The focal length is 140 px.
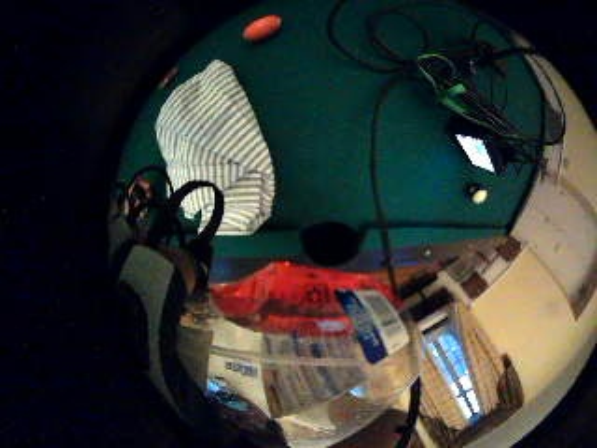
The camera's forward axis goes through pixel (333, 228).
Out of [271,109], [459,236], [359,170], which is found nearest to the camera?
[271,109]

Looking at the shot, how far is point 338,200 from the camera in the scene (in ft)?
0.868

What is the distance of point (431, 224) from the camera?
0.344 meters

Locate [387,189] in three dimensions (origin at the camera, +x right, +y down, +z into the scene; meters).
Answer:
(0.107, -0.081, 0.271)

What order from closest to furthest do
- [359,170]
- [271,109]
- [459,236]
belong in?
[271,109], [359,170], [459,236]

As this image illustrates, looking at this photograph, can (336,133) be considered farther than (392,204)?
No

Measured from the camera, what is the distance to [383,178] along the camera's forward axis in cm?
25.6

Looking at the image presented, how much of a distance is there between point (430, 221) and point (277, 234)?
37.5 centimetres

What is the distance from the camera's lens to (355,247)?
0.978ft

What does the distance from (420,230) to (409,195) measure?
0.315 feet

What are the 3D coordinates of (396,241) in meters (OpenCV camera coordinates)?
(0.146, 0.030, 0.316)

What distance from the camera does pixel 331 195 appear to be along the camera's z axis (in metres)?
0.256

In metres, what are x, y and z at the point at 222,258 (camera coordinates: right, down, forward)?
(-0.243, 0.064, 0.253)

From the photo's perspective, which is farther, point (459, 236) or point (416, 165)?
point (459, 236)

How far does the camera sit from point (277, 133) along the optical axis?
0.181 m

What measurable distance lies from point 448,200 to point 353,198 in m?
0.278

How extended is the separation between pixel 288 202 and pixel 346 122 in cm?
16.9

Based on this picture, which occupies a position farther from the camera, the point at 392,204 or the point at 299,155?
the point at 392,204

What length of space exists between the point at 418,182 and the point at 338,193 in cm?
18.1

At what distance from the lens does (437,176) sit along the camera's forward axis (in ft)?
0.880

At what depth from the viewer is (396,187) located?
27.1 cm

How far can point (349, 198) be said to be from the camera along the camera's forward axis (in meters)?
0.266

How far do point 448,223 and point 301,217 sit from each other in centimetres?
41.8
